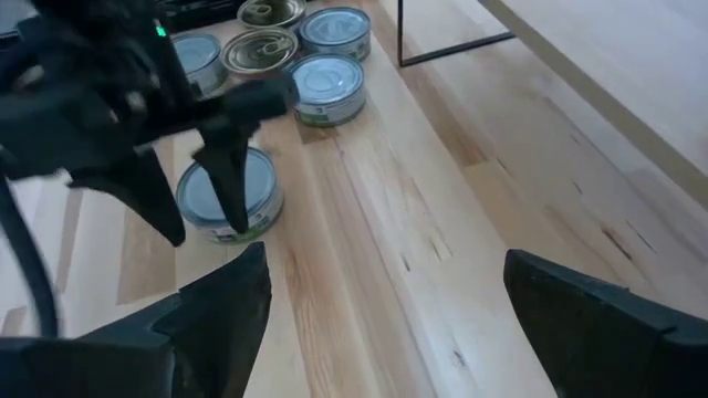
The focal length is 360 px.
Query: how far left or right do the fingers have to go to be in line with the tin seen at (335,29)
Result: 4 cm left.
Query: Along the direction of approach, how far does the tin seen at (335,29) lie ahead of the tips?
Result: Roughly 38 cm.
